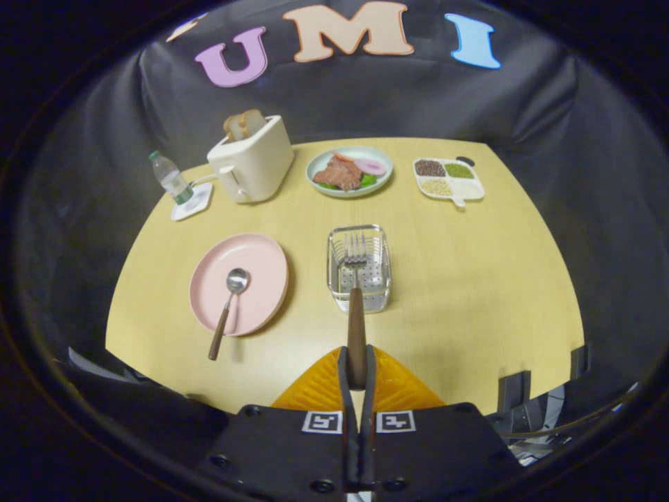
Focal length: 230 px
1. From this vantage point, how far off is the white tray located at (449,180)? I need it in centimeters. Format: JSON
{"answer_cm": 44.6}
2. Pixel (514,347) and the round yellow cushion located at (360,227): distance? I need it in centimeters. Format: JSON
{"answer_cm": null}
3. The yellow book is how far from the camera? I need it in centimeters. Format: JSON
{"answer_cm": null}
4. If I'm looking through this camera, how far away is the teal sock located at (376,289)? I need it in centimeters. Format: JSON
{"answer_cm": null}
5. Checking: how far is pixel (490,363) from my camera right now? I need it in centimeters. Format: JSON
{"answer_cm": 23.4}
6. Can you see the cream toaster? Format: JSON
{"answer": true}
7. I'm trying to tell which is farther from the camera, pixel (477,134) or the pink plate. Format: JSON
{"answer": "pixel (477,134)"}
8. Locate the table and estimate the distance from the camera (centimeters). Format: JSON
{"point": [466, 293], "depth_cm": 31.0}
